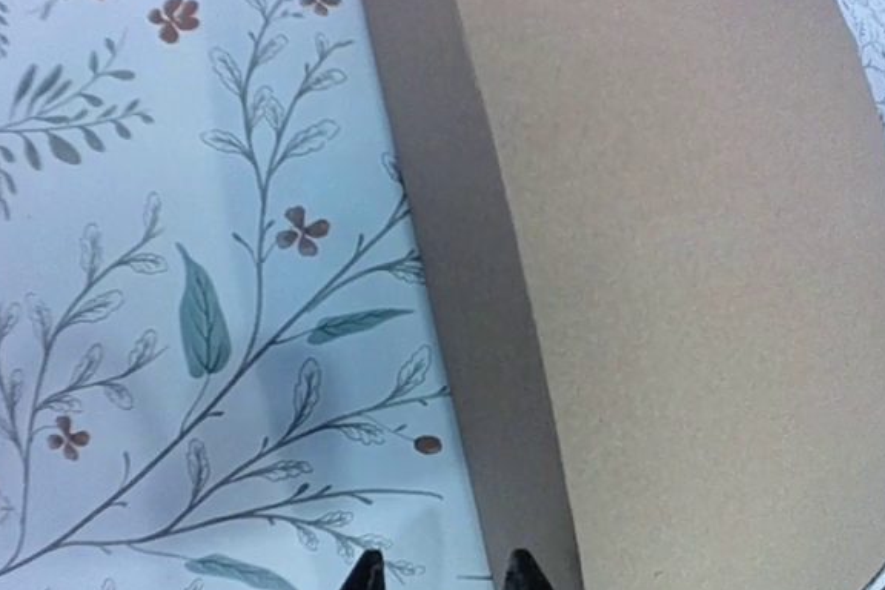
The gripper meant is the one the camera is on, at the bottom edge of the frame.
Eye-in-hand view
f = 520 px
With respect to the gripper tips, the lateral displacement of the cardboard at x=636, y=128 is 4 cm to the right.
In the pointing direction, the distance still to close between the jaws and the cardboard at x=636, y=128 is 5 cm.
In the gripper's camera frame, the direction toward the cardboard at x=636, y=128 is up.
